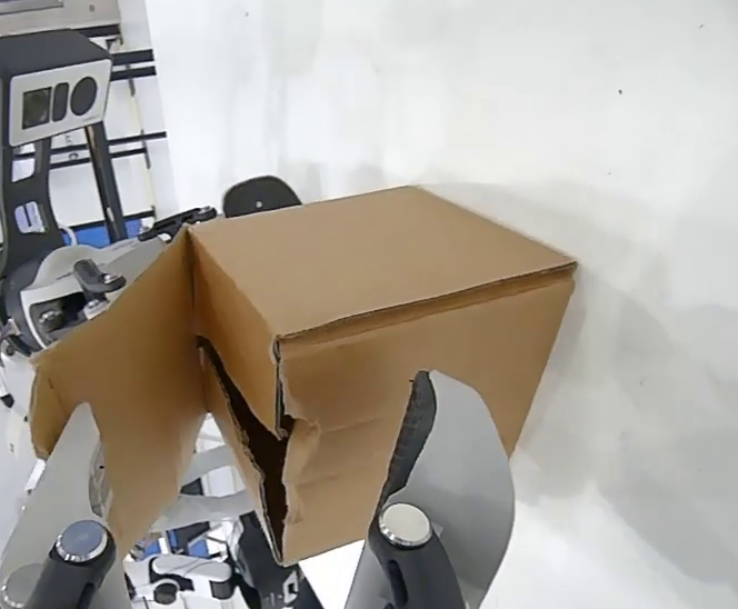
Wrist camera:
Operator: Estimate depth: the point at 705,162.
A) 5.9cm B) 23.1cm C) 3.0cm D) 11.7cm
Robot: D) 11.7cm
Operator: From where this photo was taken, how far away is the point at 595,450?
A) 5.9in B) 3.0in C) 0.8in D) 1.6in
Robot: A) 5.9in
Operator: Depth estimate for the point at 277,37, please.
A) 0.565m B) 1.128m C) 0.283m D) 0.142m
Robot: C) 0.283m
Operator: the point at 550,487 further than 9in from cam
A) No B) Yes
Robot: A) No
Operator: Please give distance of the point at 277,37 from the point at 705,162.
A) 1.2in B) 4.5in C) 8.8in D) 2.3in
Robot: C) 8.8in
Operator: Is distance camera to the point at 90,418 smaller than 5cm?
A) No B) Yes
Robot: A) No
